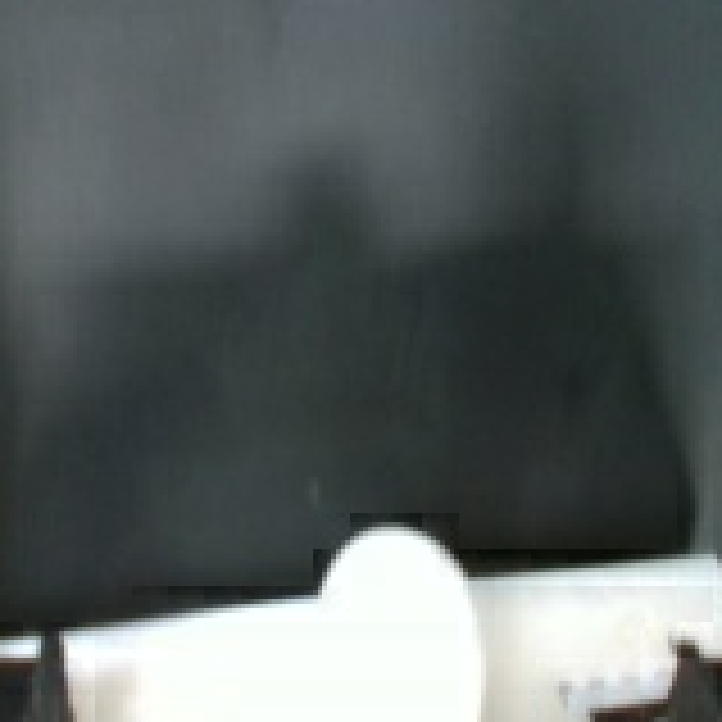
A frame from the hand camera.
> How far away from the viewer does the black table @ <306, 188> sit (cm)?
~9.1 centimetres
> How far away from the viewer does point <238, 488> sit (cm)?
~10.2 centimetres
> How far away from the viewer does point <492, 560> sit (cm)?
~11.2 centimetres
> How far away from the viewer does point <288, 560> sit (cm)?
~10.7 centimetres
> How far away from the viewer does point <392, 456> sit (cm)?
~10.5 centimetres
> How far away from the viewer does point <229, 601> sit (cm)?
~10.4 centimetres
